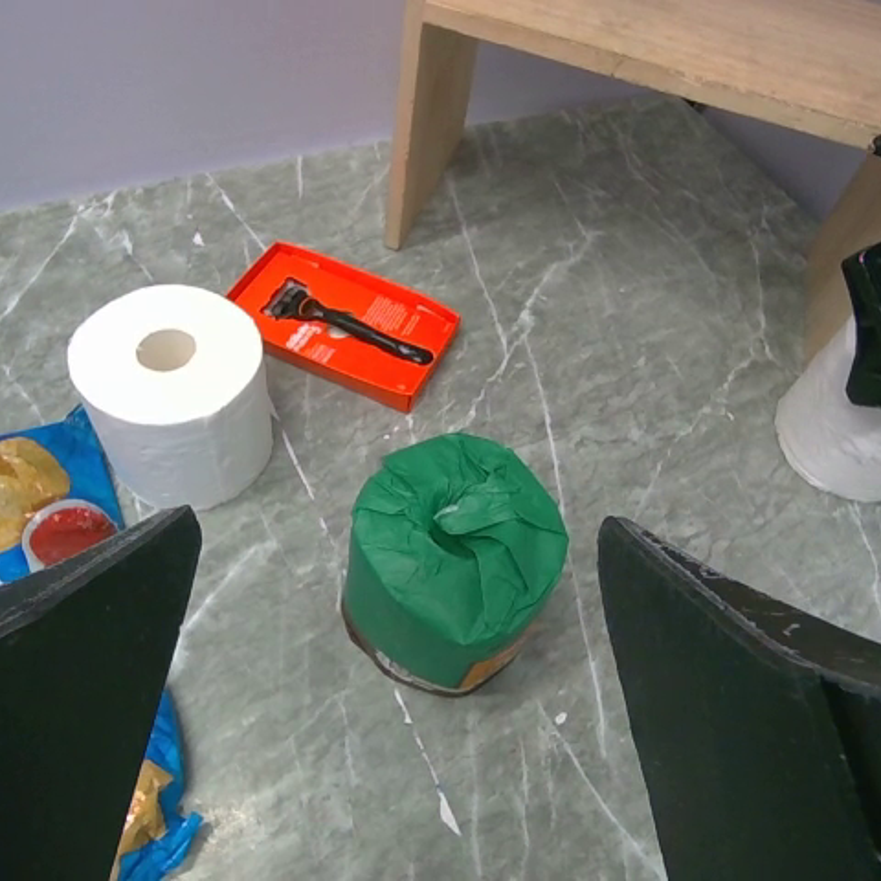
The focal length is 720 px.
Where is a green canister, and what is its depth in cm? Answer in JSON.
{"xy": [459, 540], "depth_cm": 36.7}
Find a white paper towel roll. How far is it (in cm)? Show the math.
Pixel: (166, 371)
Endpoints: (134, 291), (230, 497)
Size in the image = √((230 − 134)² + (497 − 291)²) = 227 px
Real size ≈ 14.4 cm
Distance = focal length × real size / size in the image = 720 × 14.4 / 227 = 45.7 cm
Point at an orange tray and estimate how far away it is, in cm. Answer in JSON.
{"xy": [382, 303], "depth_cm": 58.9}
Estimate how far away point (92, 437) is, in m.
0.483
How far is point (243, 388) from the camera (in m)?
0.417
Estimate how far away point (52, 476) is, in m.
0.445
